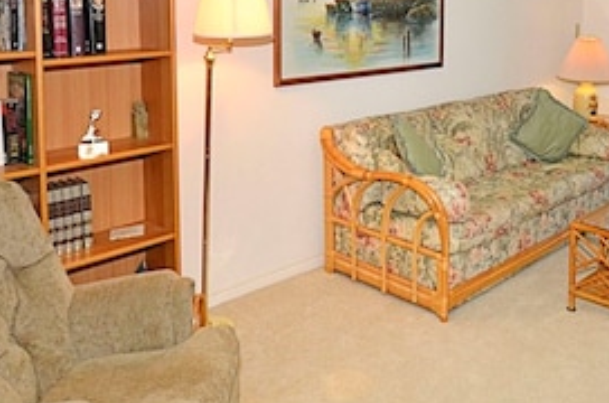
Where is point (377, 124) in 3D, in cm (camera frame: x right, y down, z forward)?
(44, -46, 460)

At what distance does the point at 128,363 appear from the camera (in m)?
2.67

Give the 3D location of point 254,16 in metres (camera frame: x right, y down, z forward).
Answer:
(-0.21, -0.81, 3.43)

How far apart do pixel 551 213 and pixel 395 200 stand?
1.15m

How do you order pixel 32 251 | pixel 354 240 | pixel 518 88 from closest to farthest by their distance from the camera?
pixel 32 251 < pixel 354 240 < pixel 518 88

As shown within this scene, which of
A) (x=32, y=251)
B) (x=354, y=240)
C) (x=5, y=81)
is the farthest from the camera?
(x=354, y=240)

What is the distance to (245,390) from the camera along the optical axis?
3.41m

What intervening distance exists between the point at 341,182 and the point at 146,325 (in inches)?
74.6

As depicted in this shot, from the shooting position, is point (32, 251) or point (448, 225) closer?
point (32, 251)

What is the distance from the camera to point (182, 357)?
263 centimetres

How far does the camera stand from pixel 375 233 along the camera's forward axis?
4.26 m

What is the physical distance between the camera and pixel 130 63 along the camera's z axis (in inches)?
149

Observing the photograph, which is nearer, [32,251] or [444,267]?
[32,251]

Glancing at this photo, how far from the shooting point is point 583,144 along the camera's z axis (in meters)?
5.29

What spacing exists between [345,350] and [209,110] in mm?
1263

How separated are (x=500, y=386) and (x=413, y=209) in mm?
1195

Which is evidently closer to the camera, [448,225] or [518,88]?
[448,225]

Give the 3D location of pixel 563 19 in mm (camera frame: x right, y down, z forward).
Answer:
(2204, -1559, 6290)

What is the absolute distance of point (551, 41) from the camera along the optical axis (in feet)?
20.4

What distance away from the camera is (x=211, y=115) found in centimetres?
396

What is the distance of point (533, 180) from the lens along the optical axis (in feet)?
15.6

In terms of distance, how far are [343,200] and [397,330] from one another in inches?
35.9

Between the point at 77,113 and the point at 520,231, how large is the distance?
2.39 metres
